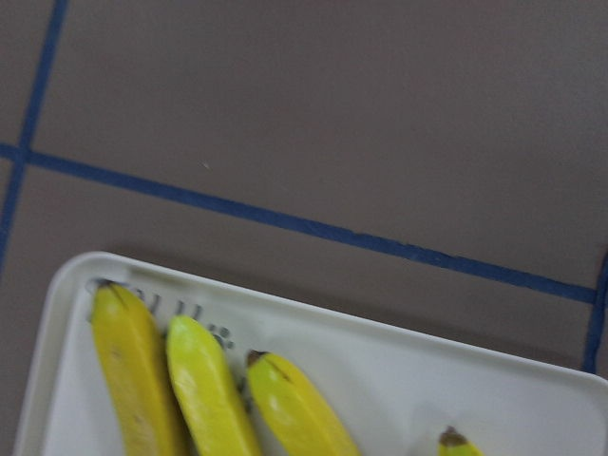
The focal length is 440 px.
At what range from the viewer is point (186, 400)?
26.5 cm

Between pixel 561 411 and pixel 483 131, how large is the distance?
190 millimetres

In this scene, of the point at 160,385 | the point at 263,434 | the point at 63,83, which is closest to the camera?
the point at 160,385

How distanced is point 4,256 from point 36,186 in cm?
5.2

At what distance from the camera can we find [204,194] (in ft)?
0.99

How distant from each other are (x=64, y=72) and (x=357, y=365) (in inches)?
11.30

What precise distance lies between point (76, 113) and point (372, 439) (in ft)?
0.98

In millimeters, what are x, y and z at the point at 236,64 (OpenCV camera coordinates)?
(-48, -116, 309)

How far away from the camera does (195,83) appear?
0.31 m

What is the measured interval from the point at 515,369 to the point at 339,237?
142mm

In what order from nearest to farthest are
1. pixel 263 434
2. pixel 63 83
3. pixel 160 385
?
1. pixel 160 385
2. pixel 263 434
3. pixel 63 83

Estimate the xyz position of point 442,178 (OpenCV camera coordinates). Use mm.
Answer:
(93, -35, 299)

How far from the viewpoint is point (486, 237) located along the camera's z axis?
0.30 m

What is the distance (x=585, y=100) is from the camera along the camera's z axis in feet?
0.99

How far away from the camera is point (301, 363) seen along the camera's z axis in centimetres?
29.2

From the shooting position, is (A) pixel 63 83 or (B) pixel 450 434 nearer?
(B) pixel 450 434

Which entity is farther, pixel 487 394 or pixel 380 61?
pixel 380 61

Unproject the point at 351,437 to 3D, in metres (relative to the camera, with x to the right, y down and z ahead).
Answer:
(0.030, 0.135, 0.287)

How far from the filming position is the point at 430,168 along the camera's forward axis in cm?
30.0

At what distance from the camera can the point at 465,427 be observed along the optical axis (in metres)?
0.28

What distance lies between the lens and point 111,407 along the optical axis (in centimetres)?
29.5

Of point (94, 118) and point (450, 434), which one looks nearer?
point (450, 434)

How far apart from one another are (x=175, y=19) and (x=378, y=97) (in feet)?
0.50
